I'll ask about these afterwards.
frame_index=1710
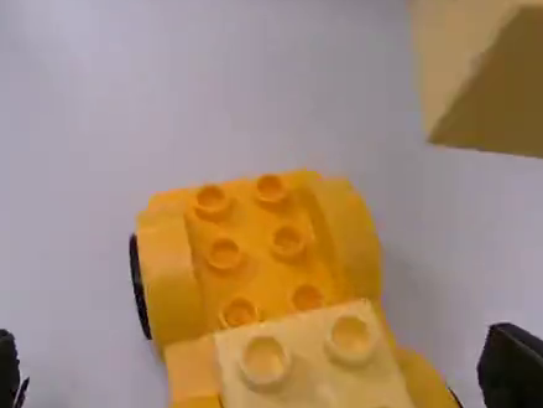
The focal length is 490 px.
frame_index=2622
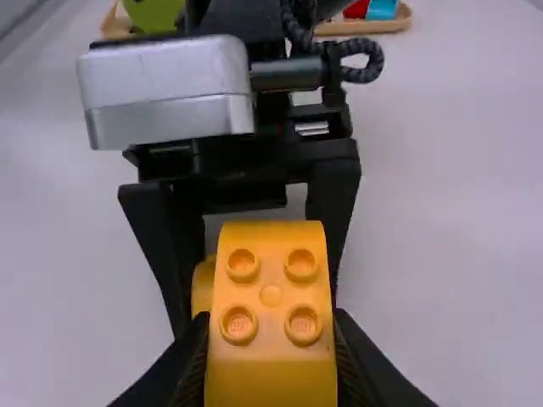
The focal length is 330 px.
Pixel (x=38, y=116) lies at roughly 297 millimeters from the camera.
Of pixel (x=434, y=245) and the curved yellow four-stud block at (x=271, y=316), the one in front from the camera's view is the curved yellow four-stud block at (x=271, y=316).
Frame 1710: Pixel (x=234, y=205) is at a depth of 122 millimeters.
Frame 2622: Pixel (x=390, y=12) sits 391 millimeters from the camera.
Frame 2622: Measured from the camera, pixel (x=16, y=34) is 397 millimeters away.
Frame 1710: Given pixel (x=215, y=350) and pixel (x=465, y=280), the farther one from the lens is pixel (x=465, y=280).
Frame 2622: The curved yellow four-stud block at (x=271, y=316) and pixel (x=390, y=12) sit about 425 millimeters from each other.
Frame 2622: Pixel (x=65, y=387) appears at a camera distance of 152 millimeters.
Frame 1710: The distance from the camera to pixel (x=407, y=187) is 165 millimeters.
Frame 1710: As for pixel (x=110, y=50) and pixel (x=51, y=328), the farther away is pixel (x=110, y=50).
